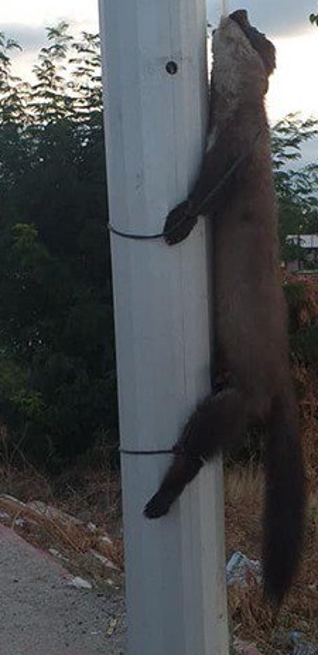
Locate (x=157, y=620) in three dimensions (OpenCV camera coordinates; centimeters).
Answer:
(0, 42, 159)

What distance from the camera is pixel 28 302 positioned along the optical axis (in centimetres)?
899

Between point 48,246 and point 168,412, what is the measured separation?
733 centimetres

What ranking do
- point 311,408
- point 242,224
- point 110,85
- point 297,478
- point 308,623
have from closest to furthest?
point 110,85, point 242,224, point 297,478, point 308,623, point 311,408

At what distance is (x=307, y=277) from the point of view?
9.15 m

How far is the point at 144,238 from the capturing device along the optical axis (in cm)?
155

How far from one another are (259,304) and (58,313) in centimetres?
688

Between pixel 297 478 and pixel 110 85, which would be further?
pixel 297 478

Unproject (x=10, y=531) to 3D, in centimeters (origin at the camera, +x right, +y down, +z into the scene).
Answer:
(-97, 133, 725)

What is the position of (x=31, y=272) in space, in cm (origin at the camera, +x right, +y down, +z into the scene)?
(-99, -43, 869)

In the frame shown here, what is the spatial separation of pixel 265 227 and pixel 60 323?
21.9ft

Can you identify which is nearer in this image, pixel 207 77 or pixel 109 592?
pixel 207 77

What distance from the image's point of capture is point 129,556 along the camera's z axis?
162 centimetres

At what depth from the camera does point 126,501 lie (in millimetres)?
1637

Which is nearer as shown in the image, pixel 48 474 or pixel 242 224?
pixel 242 224

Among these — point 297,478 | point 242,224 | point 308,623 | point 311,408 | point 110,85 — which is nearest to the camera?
point 110,85

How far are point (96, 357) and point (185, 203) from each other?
23.8ft

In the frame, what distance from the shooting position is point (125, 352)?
159cm

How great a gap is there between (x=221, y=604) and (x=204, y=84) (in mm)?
781

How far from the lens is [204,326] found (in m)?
1.60

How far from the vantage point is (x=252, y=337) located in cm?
206

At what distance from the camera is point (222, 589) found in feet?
5.52

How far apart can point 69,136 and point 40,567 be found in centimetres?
372
